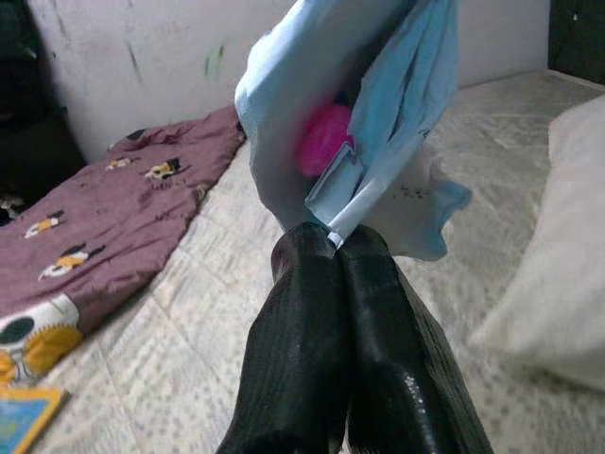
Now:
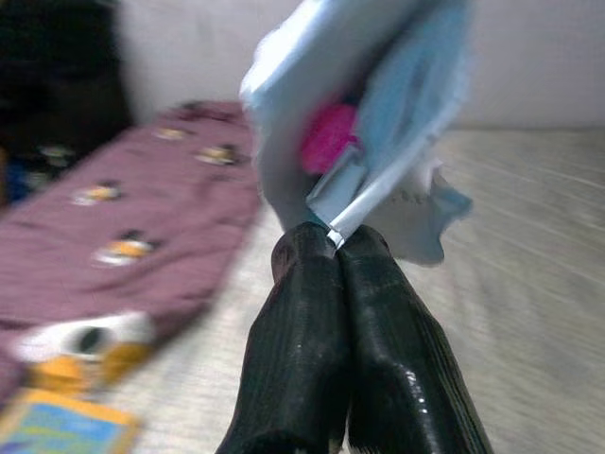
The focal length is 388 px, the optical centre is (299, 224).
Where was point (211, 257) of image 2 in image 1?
[149, 248]
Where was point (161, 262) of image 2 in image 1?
[100, 263]
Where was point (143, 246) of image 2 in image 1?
[84, 255]
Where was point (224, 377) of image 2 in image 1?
[155, 339]
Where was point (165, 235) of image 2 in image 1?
[106, 241]
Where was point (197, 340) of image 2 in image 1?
[130, 316]
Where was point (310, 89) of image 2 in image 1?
moved
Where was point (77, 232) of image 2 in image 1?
[20, 258]
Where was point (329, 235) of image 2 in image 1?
moved
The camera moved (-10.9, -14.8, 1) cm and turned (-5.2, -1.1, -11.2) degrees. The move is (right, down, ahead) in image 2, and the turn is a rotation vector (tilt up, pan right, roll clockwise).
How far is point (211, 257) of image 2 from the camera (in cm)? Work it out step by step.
Same point in image 1: (149, 248)
Lens distortion: small
With the camera's turn undone = (149, 248) rotated by (5.2, 1.1, 11.2) degrees = (159, 184)
Disparity in y = 184 - 257 = -73 px
Pixels from centre = 184 - 224 = -40 px
Depth = (focal length * move down - pixels from centre * move ahead) / disparity = (388 * (-14.8) - (-40) * 1) / (-73) = (-5742.4 - (-40)) / (-73) = -5702.4 / (-73) = 78.1 cm
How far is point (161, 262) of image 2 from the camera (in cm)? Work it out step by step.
Same point in image 1: (100, 263)
Lens distortion: small
With the camera's turn undone = (100, 263) rotated by (5.2, 1.1, 11.2) degrees = (109, 189)
Disparity in y = 189 - 262 = -73 px
Pixels from centre = 189 - 224 = -35 px
Depth = (focal length * move down - pixels from centre * move ahead) / disparity = (388 * (-14.8) - (-35) * 1) / (-73) = (-5742.4 - (-35)) / (-73) = -5707.4 / (-73) = 78.2 cm
